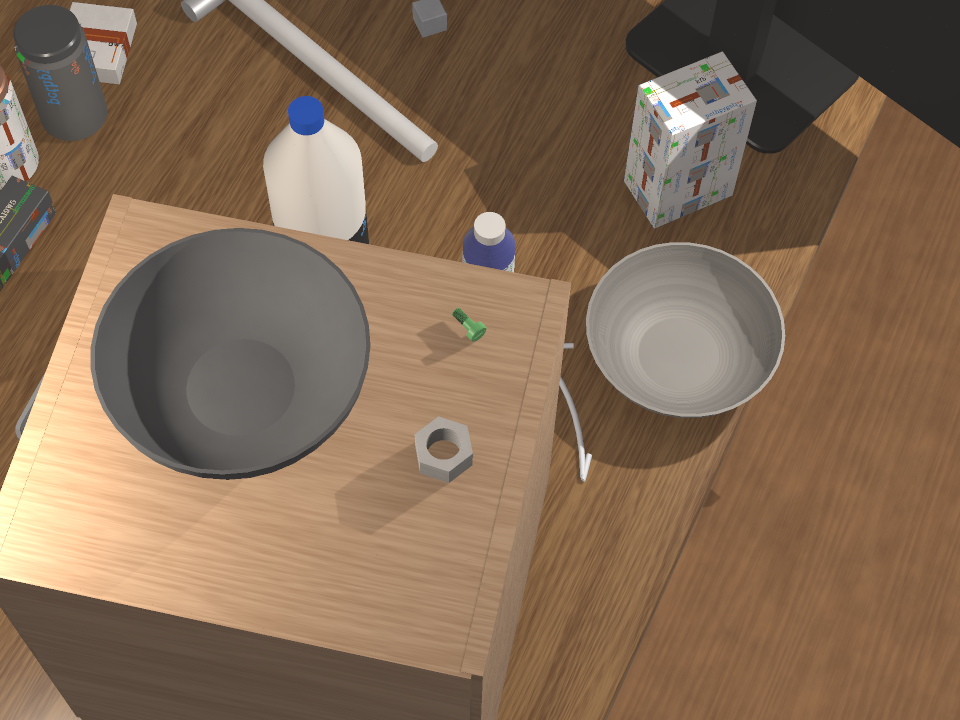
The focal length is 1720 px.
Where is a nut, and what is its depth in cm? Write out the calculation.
Pixel: (438, 434)
Edges: (437, 417), (450, 481)
Span in pixels = sqrt((450 - 437)^2 + (481 - 417)^2) = 65 px
True span: about 4.7 cm
Depth = focal length * true span / span in pixels = 1720 * 4.7 / 65 = 124.4 cm
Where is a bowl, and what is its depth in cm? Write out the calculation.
Pixel: (685, 329)
Edges: (586, 330), (784, 330)
Span in pixels = 784 - 586 = 198 px
True span: about 19.2 cm
Depth = focal length * true span / span in pixels = 1720 * 19.2 / 198 = 166.8 cm
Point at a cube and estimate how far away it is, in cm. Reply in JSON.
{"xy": [429, 17], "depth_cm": 187.4}
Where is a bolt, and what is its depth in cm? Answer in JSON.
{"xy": [470, 325], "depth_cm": 129.0}
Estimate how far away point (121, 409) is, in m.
1.224
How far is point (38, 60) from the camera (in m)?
1.705
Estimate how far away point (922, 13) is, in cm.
162.2
